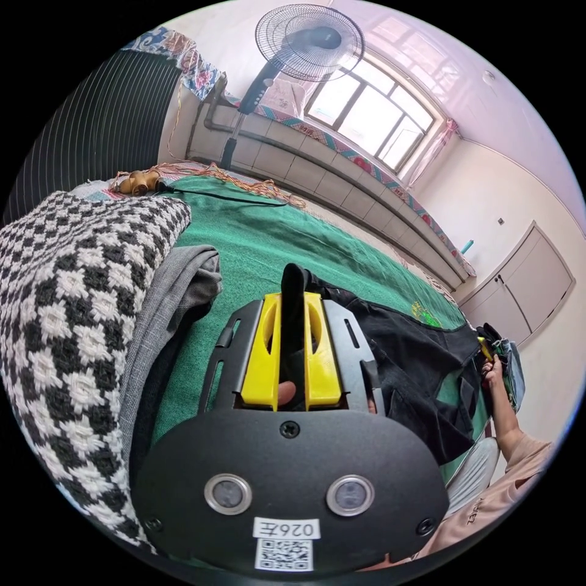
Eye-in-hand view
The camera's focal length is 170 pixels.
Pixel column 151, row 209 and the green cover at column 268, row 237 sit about 32.5 centimetres from each other.
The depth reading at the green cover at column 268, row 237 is 44.9 centimetres.
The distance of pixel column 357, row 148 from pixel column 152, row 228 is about 381.1 centimetres.
